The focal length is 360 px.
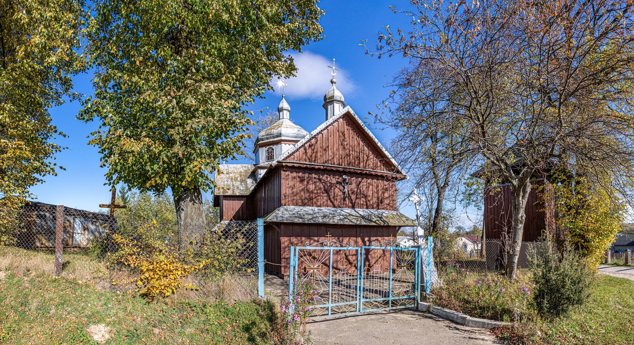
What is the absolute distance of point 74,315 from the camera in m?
7.30

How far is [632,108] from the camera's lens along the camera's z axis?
10.6 metres

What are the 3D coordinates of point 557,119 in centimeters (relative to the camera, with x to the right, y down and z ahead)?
(668, -148, 994)

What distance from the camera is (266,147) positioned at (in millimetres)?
25062

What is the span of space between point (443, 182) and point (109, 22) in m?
13.2

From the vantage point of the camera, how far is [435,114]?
1171cm

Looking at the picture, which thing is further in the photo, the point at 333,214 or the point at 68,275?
the point at 333,214

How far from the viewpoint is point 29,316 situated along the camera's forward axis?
6.94m

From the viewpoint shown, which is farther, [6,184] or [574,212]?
[574,212]

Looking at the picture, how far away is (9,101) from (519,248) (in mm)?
17396

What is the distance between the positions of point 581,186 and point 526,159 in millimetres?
6948

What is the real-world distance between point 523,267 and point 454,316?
1096cm

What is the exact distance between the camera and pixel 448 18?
1002 centimetres

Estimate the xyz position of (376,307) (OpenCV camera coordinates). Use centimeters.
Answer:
(168, 378, 1006)

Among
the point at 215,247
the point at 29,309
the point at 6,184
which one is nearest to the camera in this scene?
the point at 29,309

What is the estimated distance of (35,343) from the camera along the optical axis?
20.4 ft

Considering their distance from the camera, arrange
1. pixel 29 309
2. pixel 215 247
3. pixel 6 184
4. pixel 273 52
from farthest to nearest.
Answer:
pixel 273 52 → pixel 6 184 → pixel 215 247 → pixel 29 309

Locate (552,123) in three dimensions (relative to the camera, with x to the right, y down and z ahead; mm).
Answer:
(6777, -1418, 10320)

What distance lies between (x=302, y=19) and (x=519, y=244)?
12312 mm

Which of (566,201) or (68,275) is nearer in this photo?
(68,275)

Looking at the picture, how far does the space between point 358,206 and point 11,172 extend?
12.9 m

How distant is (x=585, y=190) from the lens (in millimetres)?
14875

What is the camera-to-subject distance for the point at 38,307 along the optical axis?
731 centimetres
